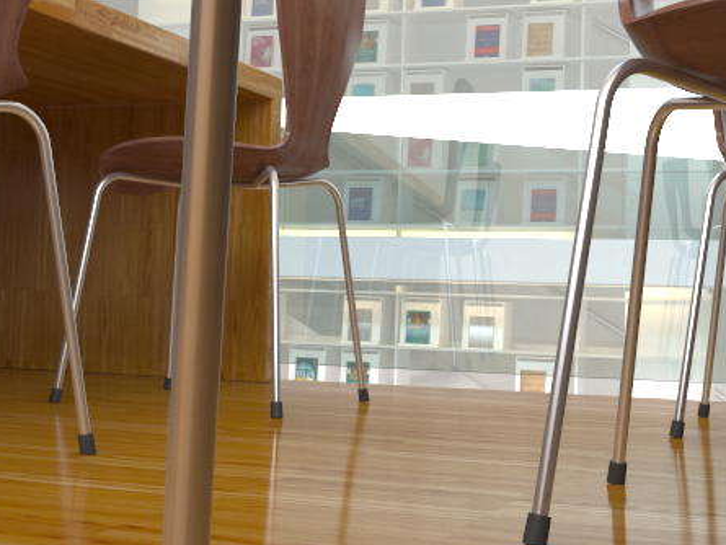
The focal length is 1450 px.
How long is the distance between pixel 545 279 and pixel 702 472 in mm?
1268

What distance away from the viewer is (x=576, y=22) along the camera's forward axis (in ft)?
9.33

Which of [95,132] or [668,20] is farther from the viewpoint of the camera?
[95,132]

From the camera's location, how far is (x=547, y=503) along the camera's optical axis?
1.07m

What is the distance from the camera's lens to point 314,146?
7.48 ft

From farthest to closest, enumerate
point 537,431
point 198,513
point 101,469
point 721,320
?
point 721,320
point 537,431
point 101,469
point 198,513

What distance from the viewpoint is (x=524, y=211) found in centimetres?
286

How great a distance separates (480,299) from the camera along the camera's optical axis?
2.87m

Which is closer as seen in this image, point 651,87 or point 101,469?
point 101,469

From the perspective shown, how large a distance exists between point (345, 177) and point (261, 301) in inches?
12.4

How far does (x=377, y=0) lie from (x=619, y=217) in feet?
2.11

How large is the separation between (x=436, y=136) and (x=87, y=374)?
2.78 feet

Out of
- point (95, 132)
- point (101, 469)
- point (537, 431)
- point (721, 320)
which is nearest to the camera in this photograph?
point (101, 469)

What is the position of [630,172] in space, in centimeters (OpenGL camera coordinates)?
(50, 19, -282)

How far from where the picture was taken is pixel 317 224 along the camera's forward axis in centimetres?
295

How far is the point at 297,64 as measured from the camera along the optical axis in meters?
2.16

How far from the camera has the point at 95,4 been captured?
6.97 ft

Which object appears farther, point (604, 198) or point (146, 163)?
point (604, 198)

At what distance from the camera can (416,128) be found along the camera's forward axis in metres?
2.91

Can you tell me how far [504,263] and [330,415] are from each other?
828mm

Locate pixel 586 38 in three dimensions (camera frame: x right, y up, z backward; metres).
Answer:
(0.43, 0.45, -2.84)

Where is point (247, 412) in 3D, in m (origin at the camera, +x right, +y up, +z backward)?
(-0.17, -0.21, -2.13)

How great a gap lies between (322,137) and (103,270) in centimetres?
81
